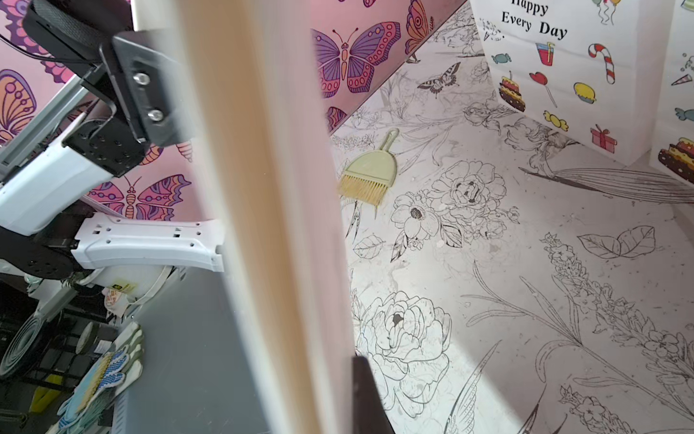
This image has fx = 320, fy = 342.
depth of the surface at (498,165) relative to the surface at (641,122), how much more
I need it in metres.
by 0.144 m

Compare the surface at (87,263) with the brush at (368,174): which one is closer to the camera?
Should be the surface at (87,263).

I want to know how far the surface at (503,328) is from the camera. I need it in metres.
It's 0.372 m away.

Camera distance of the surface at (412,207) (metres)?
The camera is 0.520 m from the surface at (412,207).

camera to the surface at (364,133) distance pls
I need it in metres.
I'd say 0.685 m.

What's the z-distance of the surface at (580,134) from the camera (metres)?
The camera is 0.408 m from the surface at (580,134).

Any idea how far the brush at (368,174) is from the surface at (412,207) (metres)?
Best guess: 0.128 m.

